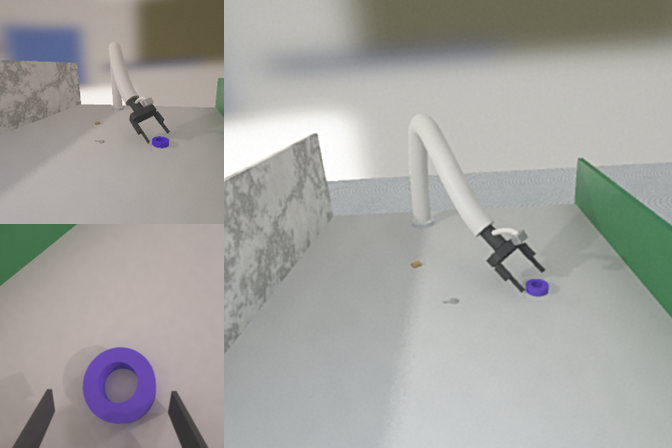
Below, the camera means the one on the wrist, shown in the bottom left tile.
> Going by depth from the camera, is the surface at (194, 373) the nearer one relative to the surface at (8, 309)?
yes
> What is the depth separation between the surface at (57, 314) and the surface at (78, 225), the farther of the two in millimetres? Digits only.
107
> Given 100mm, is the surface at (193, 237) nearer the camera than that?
no
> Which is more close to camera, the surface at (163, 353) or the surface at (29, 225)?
surface at (163, 353)
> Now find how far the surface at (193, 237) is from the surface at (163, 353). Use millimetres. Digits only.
174
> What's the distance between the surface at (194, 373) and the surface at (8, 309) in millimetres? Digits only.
261
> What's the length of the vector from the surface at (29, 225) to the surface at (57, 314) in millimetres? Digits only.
179
